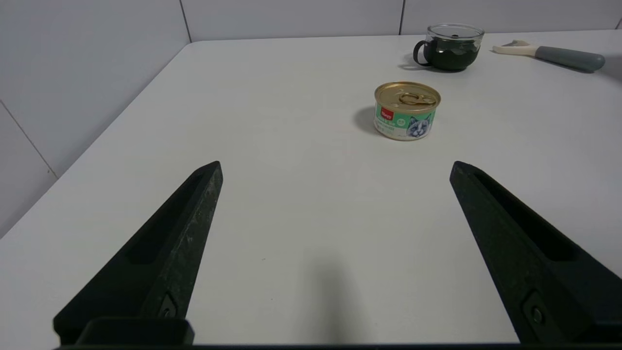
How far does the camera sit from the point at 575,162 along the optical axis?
29.6cm

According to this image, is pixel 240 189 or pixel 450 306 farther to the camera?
pixel 240 189

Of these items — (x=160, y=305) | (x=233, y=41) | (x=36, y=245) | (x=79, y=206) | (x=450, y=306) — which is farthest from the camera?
(x=233, y=41)

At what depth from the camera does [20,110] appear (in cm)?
27.7

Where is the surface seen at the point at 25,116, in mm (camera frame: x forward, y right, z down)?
(282, -257, -51)

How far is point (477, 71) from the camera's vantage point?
44.9 cm

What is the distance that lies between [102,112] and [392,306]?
0.39 m

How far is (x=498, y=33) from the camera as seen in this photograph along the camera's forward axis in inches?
23.66

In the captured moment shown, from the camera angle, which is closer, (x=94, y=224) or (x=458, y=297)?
(x=458, y=297)

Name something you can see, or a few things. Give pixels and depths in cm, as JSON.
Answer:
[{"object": "gold-lidded can", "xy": [407, 110], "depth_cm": 30.3}]

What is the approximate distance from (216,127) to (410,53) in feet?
1.14

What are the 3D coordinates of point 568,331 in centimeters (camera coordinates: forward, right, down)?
(6.6, 5.5, 3.4)

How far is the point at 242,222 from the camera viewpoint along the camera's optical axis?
0.25m

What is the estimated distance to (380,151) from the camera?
1.044 ft

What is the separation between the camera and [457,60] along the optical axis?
43.4 cm

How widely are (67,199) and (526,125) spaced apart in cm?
47.0

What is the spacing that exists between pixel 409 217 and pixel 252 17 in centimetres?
51.0

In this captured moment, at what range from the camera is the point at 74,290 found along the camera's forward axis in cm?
21.1
